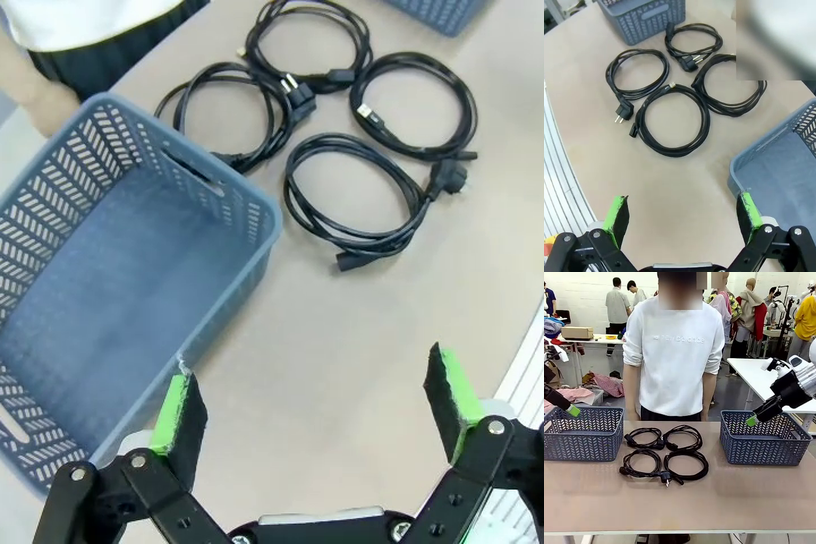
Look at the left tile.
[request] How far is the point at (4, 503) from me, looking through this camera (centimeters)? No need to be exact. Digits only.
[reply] 39
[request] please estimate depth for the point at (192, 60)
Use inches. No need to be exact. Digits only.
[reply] 19
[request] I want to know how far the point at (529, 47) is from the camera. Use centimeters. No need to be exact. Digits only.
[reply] 52
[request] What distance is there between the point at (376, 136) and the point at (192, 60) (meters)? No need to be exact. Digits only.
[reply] 0.26
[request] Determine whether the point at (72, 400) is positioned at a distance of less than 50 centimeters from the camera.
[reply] Yes
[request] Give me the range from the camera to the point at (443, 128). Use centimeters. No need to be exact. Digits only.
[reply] 47
